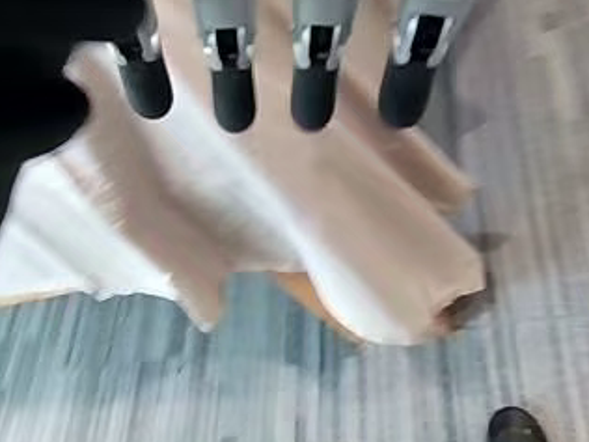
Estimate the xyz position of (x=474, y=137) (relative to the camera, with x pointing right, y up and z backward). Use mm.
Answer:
(240, 113, -811)

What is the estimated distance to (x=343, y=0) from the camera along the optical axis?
0.467 feet

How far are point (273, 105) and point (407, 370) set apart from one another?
0.42 m

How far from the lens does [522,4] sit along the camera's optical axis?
0.88 meters

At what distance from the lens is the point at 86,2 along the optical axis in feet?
0.20

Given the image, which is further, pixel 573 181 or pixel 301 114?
pixel 573 181

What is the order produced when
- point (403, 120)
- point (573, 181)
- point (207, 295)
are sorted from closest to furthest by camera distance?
point (403, 120) → point (207, 295) → point (573, 181)

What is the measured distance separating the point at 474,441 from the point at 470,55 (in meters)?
0.53

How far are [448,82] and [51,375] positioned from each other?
79.4cm

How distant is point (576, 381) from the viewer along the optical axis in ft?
2.07

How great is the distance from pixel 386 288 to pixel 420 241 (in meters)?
0.06

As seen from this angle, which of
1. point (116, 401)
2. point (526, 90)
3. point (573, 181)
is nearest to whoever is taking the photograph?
point (573, 181)

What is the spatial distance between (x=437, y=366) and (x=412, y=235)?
24.2 cm

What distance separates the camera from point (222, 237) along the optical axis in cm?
50.2

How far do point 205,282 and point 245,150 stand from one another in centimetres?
16.8

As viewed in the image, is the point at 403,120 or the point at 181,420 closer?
the point at 403,120

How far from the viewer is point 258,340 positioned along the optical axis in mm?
827

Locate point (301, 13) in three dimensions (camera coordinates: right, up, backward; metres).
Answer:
(0.002, 0.053, -0.150)

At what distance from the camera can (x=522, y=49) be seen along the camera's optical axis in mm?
840

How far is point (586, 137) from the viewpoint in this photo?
0.74m

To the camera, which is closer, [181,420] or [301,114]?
[301,114]

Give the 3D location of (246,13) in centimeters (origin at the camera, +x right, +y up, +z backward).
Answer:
(-1.2, 5.1, -14.4)

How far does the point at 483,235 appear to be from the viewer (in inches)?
29.29
